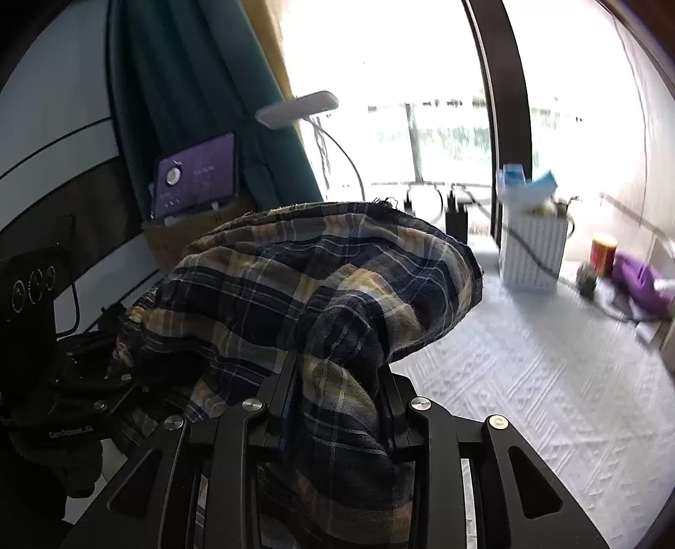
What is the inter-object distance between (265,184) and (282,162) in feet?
0.253

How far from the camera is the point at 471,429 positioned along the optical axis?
0.208 ft

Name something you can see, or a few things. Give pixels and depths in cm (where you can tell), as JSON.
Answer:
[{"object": "purple cloth", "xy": [641, 283]}, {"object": "plaid cloth", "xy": [321, 296], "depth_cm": 10.7}, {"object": "white basket", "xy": [545, 236], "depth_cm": 25.4}, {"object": "red can", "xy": [603, 254]}, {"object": "tablet", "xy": [198, 182], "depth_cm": 48.5}]

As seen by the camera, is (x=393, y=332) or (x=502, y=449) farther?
(x=393, y=332)

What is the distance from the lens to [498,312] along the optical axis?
0.952ft

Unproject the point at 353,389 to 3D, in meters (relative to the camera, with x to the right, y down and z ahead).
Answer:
(0.006, 0.031, 0.077)

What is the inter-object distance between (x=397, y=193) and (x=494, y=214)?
0.683 ft

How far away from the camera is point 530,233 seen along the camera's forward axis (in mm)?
266

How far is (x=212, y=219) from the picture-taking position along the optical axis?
17.57 inches

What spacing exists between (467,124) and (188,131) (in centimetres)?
66.2

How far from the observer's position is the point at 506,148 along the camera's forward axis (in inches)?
12.58

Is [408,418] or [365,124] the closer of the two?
[408,418]

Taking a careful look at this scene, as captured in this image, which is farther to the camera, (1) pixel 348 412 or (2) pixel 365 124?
(2) pixel 365 124

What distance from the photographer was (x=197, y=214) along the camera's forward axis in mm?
455

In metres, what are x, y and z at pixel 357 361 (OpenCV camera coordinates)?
(0.008, 0.024, 0.082)

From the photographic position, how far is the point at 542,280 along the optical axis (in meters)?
0.285

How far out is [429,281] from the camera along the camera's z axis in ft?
0.345

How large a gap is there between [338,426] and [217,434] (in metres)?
0.036
